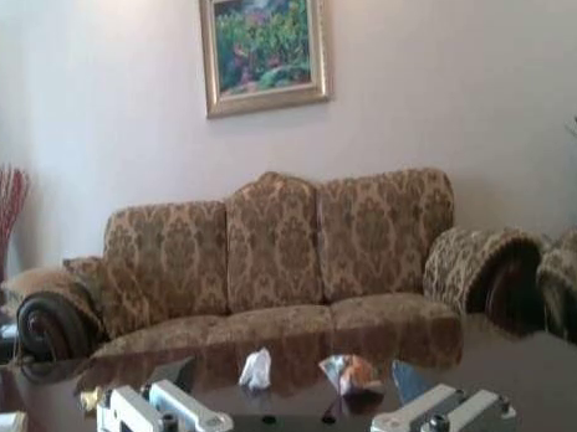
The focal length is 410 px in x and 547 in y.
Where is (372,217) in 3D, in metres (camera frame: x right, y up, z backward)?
(0.461, -0.008, -2.257)

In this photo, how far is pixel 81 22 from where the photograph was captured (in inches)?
105.84

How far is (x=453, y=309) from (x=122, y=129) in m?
2.173

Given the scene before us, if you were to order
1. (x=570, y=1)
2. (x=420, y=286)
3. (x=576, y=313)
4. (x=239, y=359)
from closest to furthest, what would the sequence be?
(x=239, y=359) → (x=576, y=313) → (x=420, y=286) → (x=570, y=1)

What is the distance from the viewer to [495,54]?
8.497 feet

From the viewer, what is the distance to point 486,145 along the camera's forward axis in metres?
2.584

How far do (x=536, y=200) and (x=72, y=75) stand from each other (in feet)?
10.072

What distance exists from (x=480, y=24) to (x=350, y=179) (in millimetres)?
1140

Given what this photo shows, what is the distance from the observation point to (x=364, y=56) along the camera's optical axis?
2.627 m

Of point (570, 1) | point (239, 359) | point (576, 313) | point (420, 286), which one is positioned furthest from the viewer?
point (570, 1)

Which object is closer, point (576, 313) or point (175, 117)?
point (576, 313)

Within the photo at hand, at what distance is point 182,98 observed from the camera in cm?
266.6

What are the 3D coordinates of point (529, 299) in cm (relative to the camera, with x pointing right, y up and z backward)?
(96.5, -25.4, -165.0)

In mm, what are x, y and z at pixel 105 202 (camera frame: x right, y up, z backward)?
(-1237, 67, -2663)

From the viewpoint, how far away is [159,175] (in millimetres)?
2660

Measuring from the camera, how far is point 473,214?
2.579m

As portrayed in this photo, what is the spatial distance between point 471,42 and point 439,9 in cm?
25.5

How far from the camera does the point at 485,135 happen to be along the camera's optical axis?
2586 mm

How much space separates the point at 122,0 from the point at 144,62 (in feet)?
1.148

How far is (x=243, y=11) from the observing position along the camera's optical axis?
2.638 meters

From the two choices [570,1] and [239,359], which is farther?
[570,1]

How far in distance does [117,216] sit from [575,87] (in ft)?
9.353
